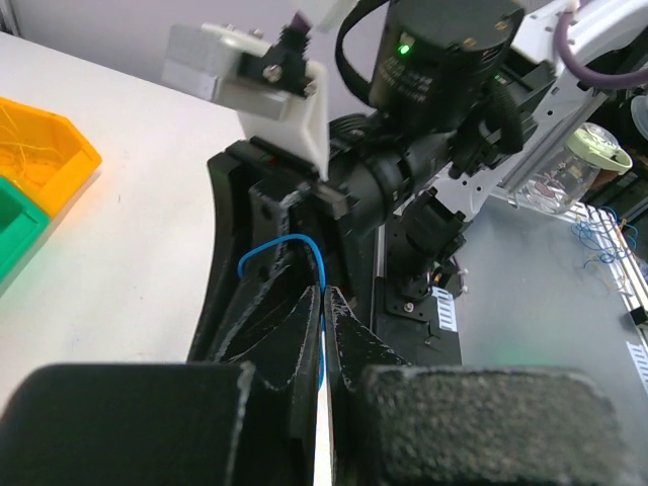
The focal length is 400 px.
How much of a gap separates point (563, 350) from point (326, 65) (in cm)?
62.6

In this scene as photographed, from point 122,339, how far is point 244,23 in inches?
21.49

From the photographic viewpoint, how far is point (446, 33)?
0.561ft

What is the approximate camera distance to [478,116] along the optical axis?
24.2 centimetres

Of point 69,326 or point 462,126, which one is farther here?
point 69,326

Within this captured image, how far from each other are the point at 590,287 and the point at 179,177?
0.76 m

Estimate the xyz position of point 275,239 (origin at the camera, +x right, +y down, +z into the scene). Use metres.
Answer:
(-0.023, -0.005, 0.184)

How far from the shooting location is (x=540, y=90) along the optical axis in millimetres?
262

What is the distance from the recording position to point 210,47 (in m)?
0.14

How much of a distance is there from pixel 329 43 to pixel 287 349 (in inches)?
27.81

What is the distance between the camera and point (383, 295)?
1.887ft

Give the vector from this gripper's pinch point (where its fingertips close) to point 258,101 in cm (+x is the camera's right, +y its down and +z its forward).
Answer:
(-2.4, -7.4, 0.4)

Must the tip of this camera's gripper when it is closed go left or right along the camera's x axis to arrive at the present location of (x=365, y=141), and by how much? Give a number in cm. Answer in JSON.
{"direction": "right", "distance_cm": 2.3}

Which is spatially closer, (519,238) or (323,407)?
(323,407)

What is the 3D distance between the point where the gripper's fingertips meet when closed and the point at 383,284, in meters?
0.45

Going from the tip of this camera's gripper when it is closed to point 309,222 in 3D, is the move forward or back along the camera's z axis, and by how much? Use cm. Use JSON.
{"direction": "forward", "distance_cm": 3.7}

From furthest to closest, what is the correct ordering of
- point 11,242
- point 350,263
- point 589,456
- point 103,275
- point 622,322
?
point 622,322
point 103,275
point 11,242
point 350,263
point 589,456

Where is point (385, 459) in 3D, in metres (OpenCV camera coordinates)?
(0.005, 0.019, 0.035)

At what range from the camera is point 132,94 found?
0.68 metres

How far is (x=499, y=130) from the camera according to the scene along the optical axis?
0.807 ft

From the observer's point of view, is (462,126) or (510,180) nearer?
(462,126)

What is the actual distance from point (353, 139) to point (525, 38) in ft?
0.57

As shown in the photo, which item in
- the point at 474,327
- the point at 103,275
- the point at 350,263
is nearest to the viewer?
the point at 350,263

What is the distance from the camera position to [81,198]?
20.76 inches

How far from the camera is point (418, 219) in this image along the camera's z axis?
524 millimetres

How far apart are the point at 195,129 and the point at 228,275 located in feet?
1.78

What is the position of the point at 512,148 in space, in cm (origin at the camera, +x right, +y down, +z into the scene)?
(11.9, -6.4, 25.1)
